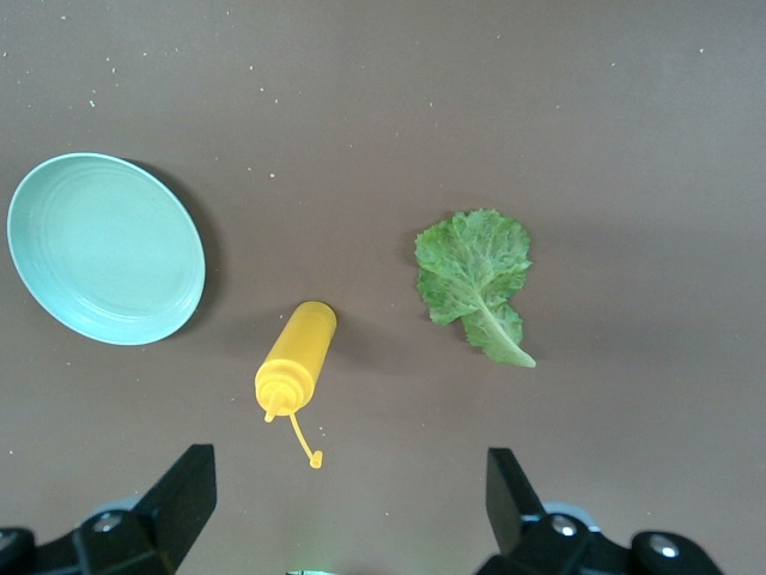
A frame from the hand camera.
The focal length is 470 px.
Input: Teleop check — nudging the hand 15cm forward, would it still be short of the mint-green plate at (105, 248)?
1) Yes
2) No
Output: 1) Yes
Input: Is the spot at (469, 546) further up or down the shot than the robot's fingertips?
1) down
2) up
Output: 1) down
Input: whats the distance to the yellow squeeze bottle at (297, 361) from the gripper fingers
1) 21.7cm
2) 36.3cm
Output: 1) 21.7cm
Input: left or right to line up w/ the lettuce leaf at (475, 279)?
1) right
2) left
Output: 1) right
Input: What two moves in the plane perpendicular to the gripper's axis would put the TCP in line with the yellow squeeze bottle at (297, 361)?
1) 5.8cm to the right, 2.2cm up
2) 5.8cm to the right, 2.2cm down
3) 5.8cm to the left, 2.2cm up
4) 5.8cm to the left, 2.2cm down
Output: 4) 5.8cm to the left, 2.2cm down
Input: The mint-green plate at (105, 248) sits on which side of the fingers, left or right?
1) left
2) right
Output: 1) left
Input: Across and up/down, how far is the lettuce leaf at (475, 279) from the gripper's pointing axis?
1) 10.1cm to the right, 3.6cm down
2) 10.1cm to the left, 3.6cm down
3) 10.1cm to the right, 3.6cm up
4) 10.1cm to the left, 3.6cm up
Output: 3) 10.1cm to the right, 3.6cm up
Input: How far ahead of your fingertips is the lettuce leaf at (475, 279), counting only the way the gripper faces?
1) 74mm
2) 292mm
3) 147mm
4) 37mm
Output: 2) 292mm
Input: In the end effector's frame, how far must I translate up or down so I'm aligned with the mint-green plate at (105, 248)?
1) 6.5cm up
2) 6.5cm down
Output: 1) 6.5cm up
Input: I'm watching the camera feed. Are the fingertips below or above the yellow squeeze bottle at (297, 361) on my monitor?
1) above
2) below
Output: 2) below
